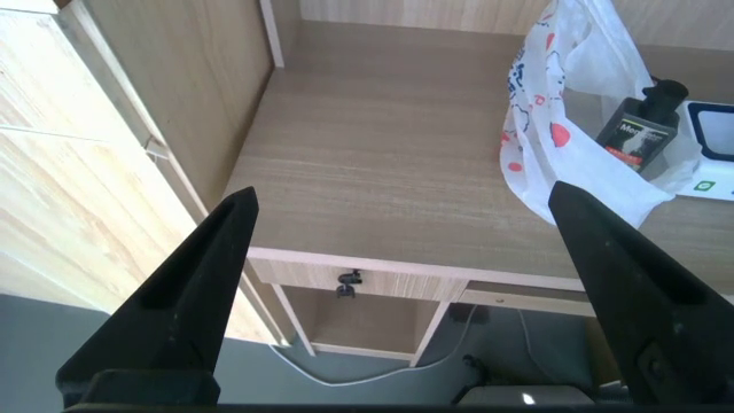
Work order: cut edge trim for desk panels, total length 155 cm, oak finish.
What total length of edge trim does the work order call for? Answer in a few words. 155 cm
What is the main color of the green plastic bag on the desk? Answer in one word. White
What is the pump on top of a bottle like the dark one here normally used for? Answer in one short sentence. It is pressed to dispense the liquid inside the bottle.
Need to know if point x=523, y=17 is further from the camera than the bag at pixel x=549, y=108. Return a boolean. True
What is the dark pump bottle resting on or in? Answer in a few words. In the plastic bag
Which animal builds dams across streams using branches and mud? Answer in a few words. The beaver
